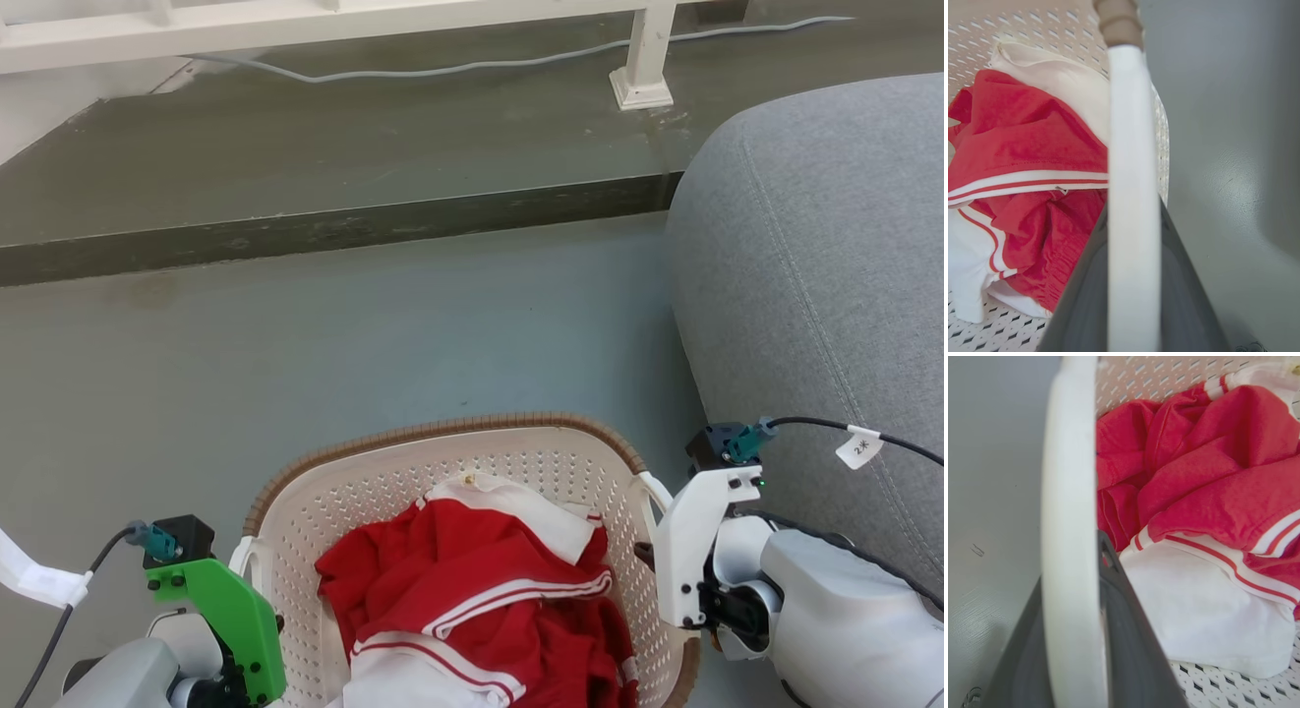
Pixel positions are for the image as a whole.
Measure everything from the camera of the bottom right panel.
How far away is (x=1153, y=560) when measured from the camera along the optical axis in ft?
0.520

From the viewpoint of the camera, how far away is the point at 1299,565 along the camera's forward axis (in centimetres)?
16.8

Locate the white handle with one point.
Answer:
(1066, 477)

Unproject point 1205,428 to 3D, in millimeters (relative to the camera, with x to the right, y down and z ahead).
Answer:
(48, -62, 152)

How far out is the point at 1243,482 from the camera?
0.137m

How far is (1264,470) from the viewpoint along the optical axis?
14.0cm

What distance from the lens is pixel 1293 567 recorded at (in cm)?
16.6

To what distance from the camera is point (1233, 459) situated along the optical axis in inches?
5.76

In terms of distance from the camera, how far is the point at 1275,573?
164 millimetres

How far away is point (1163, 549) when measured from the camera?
0.157 m
